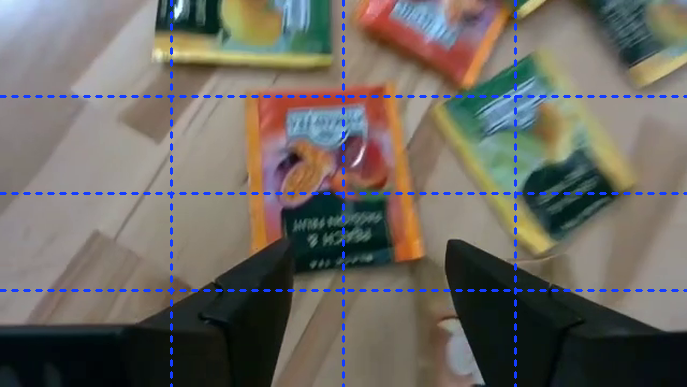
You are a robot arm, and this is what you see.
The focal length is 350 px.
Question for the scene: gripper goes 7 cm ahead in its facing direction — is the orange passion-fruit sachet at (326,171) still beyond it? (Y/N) N
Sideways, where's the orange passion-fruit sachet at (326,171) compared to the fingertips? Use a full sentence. The side-to-side move that centers the gripper on the orange passion-fruit sachet at (326,171) is 1.8 cm to the left.
